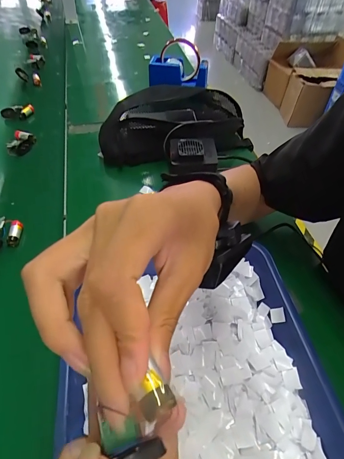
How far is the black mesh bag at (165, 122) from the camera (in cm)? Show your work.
Endpoints: (98, 135), (252, 146)
Physical size ≈ 30.3 cm
Size in the image = √((252 - 98)² + (146 - 135)²) = 154 px
Focal length ≈ 300 px
Distance = focal length · physical size / size in the image = 300 · 30.3 / 154 = 59.0 cm
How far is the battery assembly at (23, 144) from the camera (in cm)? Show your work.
Endpoints: (28, 132), (13, 155)
Physical size ≈ 5.3 cm
Size in the image = √((28 - 13)² + (155 - 132)²) = 27 px
Distance = focal length · physical size / size in the image = 300 · 5.3 / 27 = 58.9 cm
